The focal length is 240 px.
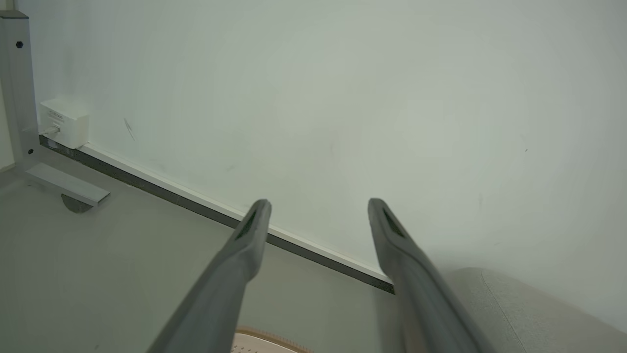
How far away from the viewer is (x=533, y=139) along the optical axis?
0.55 metres

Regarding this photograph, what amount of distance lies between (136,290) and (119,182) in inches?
13.17

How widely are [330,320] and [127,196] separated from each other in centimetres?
66.3

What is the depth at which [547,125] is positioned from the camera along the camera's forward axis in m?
0.53

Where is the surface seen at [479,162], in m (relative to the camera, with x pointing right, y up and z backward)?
(0.413, 0.060, -0.585)

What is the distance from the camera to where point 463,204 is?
25.74 inches

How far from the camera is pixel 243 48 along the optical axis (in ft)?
1.60

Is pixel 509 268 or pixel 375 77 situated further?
pixel 509 268

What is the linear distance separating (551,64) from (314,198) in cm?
60.1

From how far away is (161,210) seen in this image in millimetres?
670

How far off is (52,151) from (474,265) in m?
1.31

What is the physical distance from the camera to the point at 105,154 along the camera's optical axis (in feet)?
2.06

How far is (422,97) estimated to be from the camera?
0.52 meters

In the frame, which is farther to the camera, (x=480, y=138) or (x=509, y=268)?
(x=509, y=268)

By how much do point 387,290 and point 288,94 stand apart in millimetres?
731

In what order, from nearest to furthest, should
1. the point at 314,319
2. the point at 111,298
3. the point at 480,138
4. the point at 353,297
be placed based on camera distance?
the point at 111,298 → the point at 480,138 → the point at 314,319 → the point at 353,297

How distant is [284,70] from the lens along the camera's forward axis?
507 millimetres

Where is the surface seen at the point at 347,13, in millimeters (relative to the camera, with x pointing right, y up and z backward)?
(65, 329, -448)

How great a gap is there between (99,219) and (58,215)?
80 millimetres

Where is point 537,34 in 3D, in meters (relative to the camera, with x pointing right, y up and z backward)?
(0.438, 0.297, -0.440)

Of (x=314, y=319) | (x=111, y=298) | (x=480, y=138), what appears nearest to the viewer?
(x=111, y=298)

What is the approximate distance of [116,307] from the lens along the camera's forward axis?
458 mm

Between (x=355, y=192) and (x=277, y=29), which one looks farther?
(x=355, y=192)
